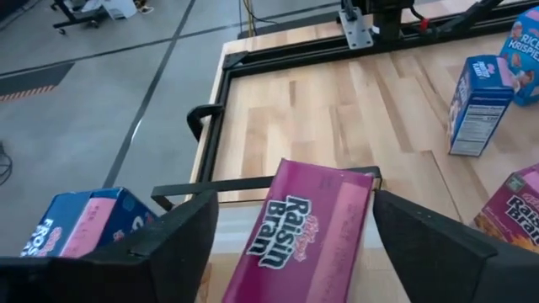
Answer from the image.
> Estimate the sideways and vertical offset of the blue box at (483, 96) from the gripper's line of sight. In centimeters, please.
Right by 24.0 centimeters, then up by 1.1 centimeters.
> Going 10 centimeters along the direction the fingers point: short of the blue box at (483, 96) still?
Yes.
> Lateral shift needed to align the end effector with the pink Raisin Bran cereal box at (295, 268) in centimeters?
Left by 0.2 centimeters.
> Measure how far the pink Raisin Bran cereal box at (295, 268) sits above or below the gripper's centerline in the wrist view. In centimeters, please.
Down by 1.2 centimeters.
